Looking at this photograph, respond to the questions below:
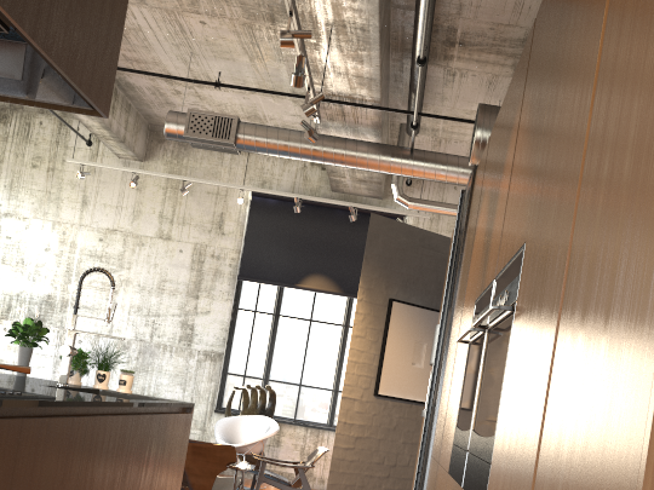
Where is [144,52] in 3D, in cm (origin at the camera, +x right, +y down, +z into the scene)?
(-222, -233, 1360)

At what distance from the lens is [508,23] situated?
10541 mm

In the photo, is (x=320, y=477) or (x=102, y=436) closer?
(x=102, y=436)

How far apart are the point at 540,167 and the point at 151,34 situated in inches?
407

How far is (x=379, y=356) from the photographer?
9.64 meters

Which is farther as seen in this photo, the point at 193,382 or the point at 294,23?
the point at 193,382

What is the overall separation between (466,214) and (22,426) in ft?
11.7

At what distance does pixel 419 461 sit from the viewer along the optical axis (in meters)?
7.31

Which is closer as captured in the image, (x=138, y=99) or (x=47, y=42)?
(x=47, y=42)

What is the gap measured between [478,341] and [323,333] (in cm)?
1265

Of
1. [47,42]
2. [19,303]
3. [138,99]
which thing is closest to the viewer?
[47,42]

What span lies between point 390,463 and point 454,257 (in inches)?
116

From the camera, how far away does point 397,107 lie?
552 inches

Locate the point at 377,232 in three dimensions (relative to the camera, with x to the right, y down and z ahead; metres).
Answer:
(0.45, -0.10, 9.64)

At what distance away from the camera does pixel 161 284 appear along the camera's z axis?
1706cm

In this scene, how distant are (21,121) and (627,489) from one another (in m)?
17.2

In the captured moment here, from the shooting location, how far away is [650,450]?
51.1 inches

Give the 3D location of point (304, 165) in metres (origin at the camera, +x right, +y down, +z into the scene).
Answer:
(-0.35, -1.25, 17.23)

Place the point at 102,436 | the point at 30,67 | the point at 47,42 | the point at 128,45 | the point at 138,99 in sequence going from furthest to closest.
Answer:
the point at 138,99, the point at 128,45, the point at 102,436, the point at 30,67, the point at 47,42

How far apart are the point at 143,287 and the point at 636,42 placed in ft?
51.2

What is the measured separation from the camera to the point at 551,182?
2766mm

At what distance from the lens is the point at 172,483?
6.94 meters

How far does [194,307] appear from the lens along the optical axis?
16985 millimetres
